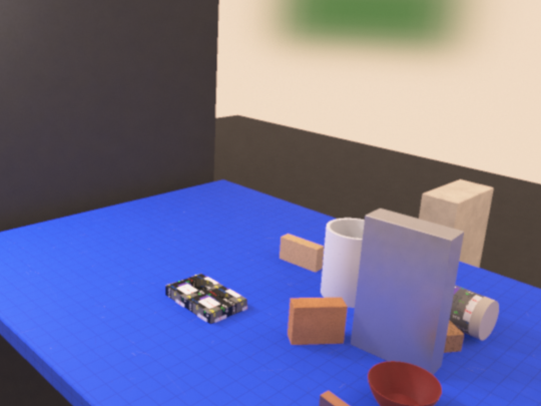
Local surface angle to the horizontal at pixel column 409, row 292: 90°
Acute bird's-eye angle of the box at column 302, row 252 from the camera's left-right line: 39°
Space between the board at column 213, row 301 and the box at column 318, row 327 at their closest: 8.7 cm
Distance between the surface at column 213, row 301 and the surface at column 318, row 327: 16.5 cm
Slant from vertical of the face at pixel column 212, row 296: 90°
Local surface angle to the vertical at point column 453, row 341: 0°
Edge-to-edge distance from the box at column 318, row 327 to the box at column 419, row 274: 0.9 cm
